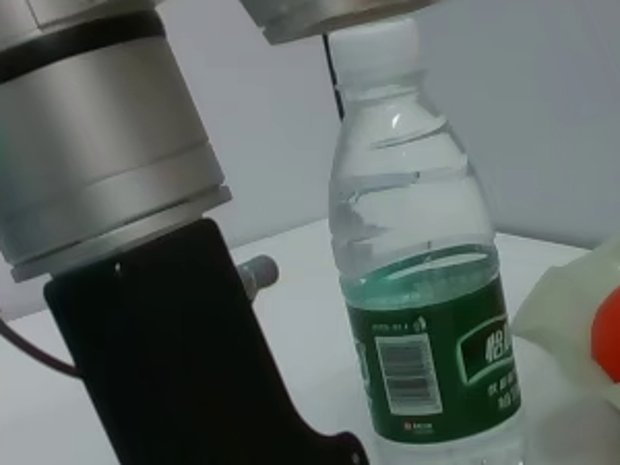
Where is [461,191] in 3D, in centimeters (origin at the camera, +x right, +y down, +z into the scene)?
(5.4, -1.5, 44.4)

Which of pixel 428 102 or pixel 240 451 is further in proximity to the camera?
pixel 428 102

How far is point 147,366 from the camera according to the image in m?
0.280

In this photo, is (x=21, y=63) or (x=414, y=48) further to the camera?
(x=414, y=48)

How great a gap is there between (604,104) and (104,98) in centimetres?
47.3

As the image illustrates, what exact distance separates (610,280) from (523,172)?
259mm

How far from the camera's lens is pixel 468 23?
0.791 m

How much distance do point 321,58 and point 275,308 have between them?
9.98 inches

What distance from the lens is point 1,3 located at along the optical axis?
0.273m

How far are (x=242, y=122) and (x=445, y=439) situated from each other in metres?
0.511

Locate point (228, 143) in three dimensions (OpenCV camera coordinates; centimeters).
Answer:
(-5.9, -6.4, 92.6)

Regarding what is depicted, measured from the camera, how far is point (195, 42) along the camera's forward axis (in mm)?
906

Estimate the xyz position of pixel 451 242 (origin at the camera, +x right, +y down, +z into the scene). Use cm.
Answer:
(5.0, 0.3, 43.9)

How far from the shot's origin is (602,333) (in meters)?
0.479

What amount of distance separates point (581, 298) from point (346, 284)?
0.121 metres

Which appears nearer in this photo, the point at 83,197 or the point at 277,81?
the point at 83,197

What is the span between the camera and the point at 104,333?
0.927 ft

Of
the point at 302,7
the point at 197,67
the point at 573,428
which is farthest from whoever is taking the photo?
the point at 197,67

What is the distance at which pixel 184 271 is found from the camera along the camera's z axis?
284mm

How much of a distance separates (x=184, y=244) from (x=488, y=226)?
0.195 meters

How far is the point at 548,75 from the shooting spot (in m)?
0.735

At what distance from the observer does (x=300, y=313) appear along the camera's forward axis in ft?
2.452

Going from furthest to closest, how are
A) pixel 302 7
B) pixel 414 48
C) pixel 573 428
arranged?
pixel 573 428, pixel 414 48, pixel 302 7
